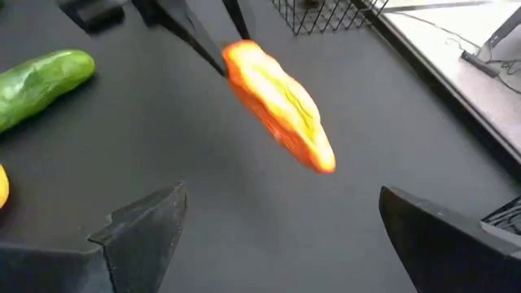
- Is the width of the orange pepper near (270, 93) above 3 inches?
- no
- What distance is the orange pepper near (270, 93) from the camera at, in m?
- 0.18 metres
